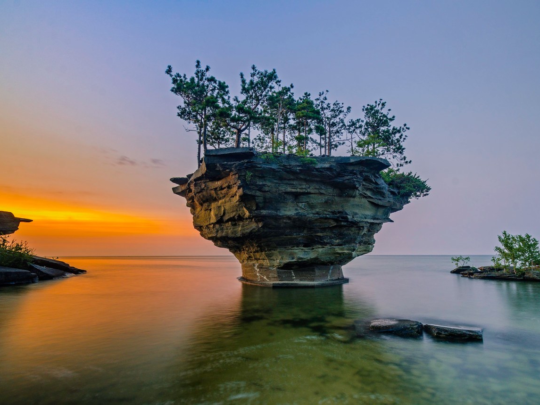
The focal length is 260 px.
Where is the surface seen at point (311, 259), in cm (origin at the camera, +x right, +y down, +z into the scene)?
(341, 458, 2088)

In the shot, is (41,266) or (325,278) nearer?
(325,278)

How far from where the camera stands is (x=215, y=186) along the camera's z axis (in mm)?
20211

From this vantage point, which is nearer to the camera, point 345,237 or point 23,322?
point 23,322

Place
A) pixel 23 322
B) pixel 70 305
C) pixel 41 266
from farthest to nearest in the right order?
pixel 41 266, pixel 70 305, pixel 23 322

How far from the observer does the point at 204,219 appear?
76.9 feet

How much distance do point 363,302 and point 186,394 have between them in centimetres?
1296

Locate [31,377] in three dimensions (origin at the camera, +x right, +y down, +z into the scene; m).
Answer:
(-5.65, 4.15, 6.40)

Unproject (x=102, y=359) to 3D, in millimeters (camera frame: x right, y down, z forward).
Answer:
(-4679, 4400, 7441)

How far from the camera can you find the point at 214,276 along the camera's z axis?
35.7 m

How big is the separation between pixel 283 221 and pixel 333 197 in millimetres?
4296

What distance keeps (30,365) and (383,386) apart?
29.5 feet

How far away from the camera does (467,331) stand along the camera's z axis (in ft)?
28.8

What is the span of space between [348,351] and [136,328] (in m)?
8.54

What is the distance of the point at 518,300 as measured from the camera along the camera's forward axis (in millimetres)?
16605

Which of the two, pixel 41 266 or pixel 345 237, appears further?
pixel 41 266

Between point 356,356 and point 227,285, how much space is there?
1987 centimetres

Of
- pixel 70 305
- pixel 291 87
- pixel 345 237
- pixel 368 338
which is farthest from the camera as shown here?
pixel 291 87

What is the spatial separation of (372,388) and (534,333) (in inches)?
365

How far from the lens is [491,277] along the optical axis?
30199 mm

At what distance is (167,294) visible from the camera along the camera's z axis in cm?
2068

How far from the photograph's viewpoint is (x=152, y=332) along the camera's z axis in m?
10.3

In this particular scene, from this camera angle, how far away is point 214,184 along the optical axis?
20230mm
